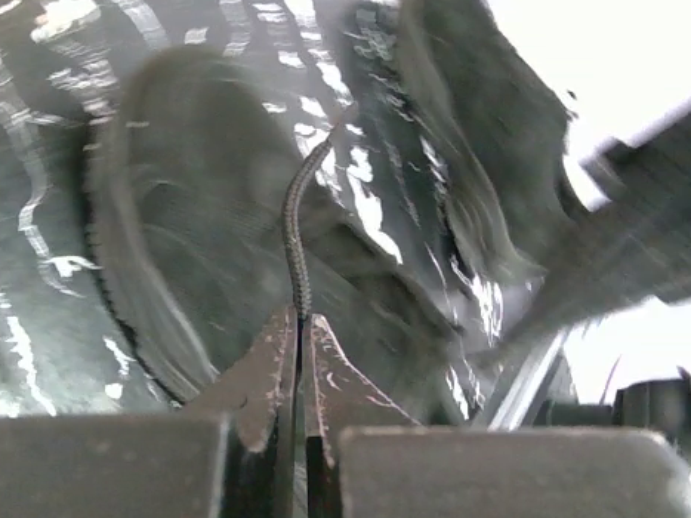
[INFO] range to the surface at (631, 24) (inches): 26.6
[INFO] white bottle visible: No.
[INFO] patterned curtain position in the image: Not visible.
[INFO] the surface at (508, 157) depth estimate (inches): 18.1
